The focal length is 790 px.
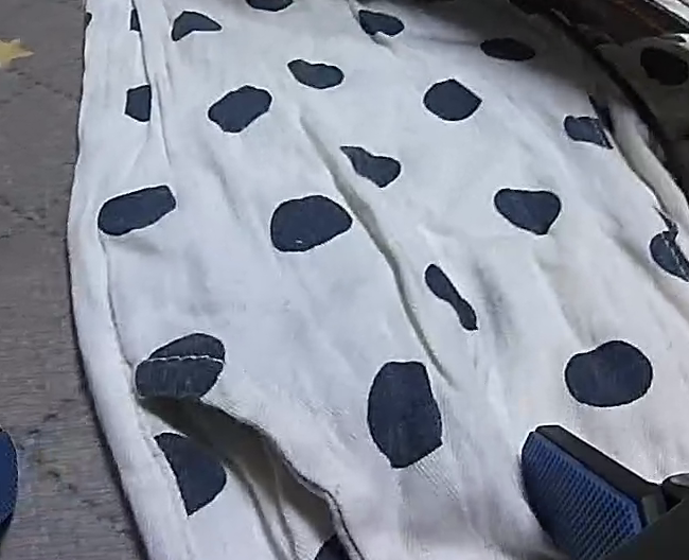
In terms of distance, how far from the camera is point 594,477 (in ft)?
0.390

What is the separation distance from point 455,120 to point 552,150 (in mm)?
34

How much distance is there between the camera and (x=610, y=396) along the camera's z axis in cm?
18.1

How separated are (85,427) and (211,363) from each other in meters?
0.034

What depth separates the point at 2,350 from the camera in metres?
0.183

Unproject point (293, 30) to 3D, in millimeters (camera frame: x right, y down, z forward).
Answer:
(-19, -97, 297)

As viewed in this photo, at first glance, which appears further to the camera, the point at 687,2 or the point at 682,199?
the point at 687,2

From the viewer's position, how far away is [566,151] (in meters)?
0.247

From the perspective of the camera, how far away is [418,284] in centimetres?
19.1

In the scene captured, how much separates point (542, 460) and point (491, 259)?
0.258 ft

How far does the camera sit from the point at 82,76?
280mm

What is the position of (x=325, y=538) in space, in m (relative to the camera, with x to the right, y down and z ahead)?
(-0.003, 0.050, 0.149)

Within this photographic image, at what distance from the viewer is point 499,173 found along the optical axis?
23.5cm

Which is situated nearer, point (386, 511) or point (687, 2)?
point (386, 511)

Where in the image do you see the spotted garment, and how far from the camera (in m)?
(371, 264), 0.194 m

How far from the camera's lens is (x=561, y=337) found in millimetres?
191

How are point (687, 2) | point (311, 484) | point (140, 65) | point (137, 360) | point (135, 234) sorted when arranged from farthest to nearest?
point (687, 2) → point (140, 65) → point (135, 234) → point (137, 360) → point (311, 484)

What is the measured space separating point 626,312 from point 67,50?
0.230 m
